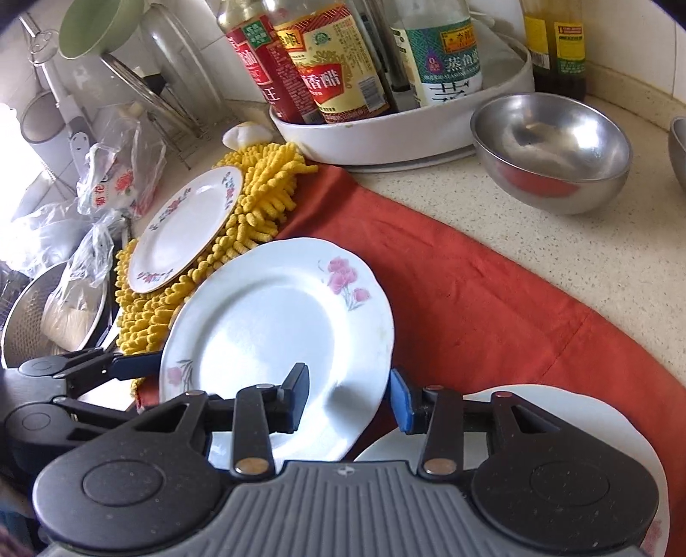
Ranking the spot at pixel [446, 187] and the spot at pixel [451, 417] by depth, the farther comes out as the spot at pixel [446, 187].
The 3D distance between the spot at pixel [313, 192] and the spot at pixel [304, 503] comes to 251 mm.
Measured in 3D, the distance from the spot at pixel [104, 161] to the spot at pixel [302, 499] is 552 mm.
The spot at pixel [446, 187] and the spot at pixel [451, 417] are 200 mm apart.
Ranking the spot at pixel [302, 499] and the spot at pixel [521, 425] by depth, the farther comes out as the spot at pixel [521, 425].
The spot at pixel [313, 192] appears at a camera distance of 264 mm.
